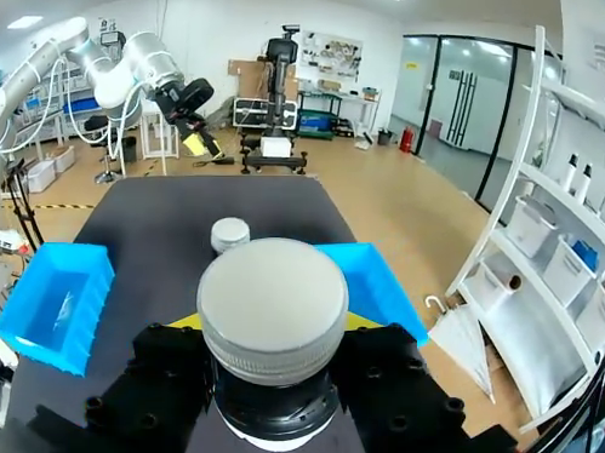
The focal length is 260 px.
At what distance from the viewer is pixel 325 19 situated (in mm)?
3318

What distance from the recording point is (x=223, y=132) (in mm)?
3608

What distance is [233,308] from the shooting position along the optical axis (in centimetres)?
7.3

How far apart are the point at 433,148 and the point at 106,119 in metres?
4.655

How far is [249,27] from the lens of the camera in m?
3.146

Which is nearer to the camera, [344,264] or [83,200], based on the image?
[344,264]

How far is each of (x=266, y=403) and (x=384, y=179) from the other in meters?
3.134

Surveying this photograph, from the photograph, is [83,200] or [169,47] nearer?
[83,200]

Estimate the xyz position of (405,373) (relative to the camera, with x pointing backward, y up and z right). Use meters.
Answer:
(-0.071, -0.050, 0.035)

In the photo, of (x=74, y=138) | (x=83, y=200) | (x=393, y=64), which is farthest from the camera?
(x=393, y=64)

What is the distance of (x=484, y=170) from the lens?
2.805 metres

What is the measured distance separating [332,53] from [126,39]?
3.611m

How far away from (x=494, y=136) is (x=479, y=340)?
2812 millimetres

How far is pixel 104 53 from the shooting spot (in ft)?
1.460

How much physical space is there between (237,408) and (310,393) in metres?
0.033

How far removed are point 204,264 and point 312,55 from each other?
4430 mm

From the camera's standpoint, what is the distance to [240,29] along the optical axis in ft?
10.288

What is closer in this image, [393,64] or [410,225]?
[410,225]

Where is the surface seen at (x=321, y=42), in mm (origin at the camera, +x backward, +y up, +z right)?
(-3585, 3147, 387)

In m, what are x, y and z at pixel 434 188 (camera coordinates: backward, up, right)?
(-3.054, 0.486, 1.755)

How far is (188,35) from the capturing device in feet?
9.678

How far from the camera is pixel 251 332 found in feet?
0.222

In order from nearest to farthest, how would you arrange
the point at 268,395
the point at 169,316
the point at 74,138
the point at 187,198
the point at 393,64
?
1. the point at 268,395
2. the point at 169,316
3. the point at 187,198
4. the point at 74,138
5. the point at 393,64
